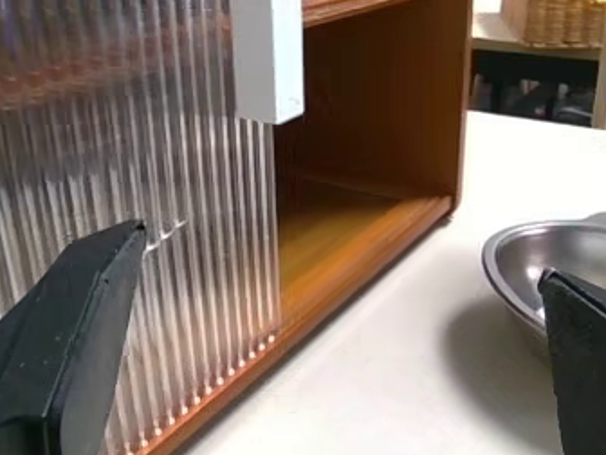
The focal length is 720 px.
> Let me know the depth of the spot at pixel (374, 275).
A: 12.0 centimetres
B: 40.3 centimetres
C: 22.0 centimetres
B
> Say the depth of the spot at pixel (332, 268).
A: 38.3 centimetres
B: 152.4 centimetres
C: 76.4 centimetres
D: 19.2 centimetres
A
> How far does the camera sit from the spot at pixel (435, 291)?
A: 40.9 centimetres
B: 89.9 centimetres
A
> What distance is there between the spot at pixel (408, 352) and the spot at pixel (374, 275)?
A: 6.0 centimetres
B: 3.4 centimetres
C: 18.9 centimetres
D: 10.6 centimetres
A
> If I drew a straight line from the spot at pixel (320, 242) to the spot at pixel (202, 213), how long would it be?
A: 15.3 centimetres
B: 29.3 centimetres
A
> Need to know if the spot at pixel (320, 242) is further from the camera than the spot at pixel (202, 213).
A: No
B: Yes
B
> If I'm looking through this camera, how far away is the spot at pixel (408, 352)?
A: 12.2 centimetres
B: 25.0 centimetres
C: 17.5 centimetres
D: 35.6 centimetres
D
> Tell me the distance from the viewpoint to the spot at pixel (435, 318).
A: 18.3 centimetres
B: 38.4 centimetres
B
